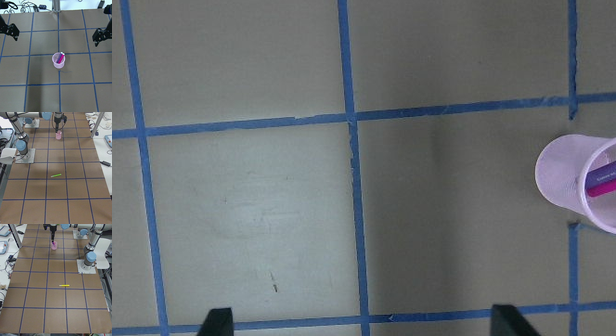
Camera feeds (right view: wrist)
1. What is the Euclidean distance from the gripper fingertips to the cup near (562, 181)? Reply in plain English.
From the fingertips, the distance to the cup near (562, 181) comes to 0.339 m.
